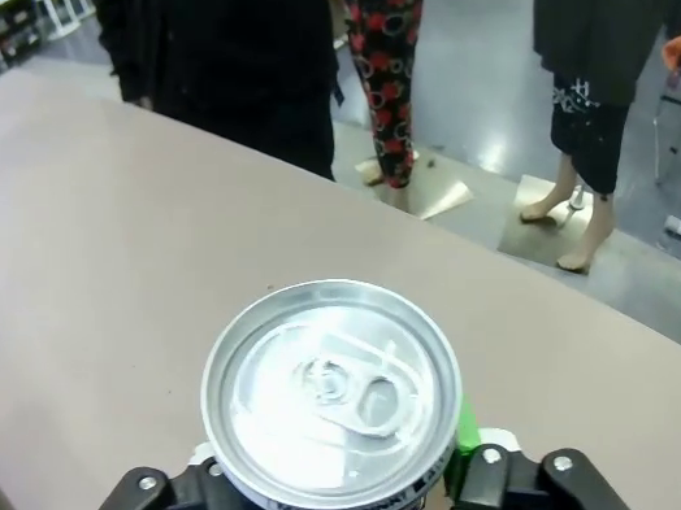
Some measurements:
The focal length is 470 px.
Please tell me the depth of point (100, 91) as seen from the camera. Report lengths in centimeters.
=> roughly 260 cm
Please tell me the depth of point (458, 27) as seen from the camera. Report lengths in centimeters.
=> roughly 248 cm
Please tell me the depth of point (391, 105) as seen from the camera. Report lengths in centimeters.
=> roughly 122 cm
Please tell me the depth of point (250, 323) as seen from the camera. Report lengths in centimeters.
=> roughly 12 cm
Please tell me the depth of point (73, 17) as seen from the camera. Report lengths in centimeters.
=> roughly 397 cm
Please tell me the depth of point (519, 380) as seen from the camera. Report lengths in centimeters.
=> roughly 22 cm
